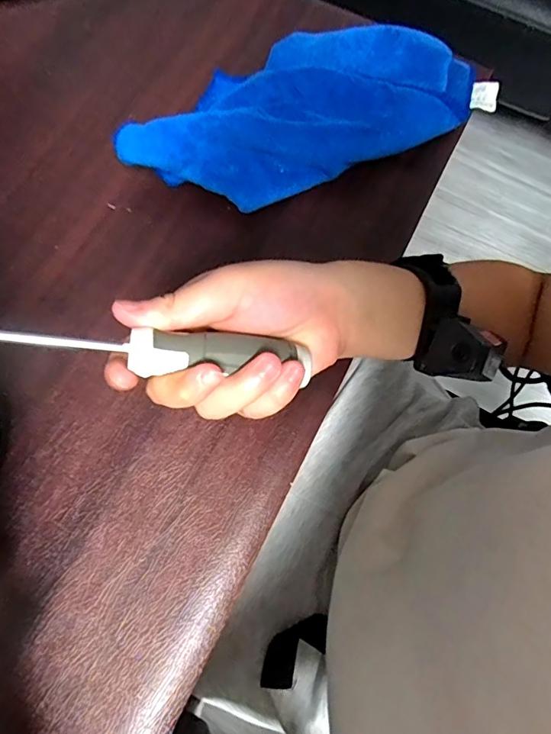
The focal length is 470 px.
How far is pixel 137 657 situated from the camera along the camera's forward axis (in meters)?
0.290

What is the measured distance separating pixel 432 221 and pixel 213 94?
3.339 feet

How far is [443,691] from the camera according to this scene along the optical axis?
252mm

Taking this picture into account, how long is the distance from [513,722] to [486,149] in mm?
1512

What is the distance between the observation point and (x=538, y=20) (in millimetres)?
999

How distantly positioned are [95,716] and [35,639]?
0.059m

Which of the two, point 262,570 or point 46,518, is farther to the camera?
point 262,570

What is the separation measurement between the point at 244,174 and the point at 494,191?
122.8cm

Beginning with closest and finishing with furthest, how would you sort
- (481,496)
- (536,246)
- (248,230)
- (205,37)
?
1. (481,496)
2. (248,230)
3. (205,37)
4. (536,246)

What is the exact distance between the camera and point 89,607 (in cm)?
29.9

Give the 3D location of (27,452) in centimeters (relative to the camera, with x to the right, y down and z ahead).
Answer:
(-17.4, 6.0, 32.8)

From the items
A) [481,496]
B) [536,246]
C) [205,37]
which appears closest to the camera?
[481,496]

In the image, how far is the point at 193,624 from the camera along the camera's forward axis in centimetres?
29.7

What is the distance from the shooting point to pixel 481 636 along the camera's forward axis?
25.0cm

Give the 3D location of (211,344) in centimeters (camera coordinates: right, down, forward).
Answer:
(-3.0, -1.0, 21.7)

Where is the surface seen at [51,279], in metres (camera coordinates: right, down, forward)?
(-0.177, -0.069, 0.370)

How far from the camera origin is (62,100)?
0.429m

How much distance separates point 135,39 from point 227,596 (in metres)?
0.502

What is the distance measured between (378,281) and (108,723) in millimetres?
308

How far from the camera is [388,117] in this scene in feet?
1.268

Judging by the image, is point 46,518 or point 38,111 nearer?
point 46,518

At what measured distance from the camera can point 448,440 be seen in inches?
19.76
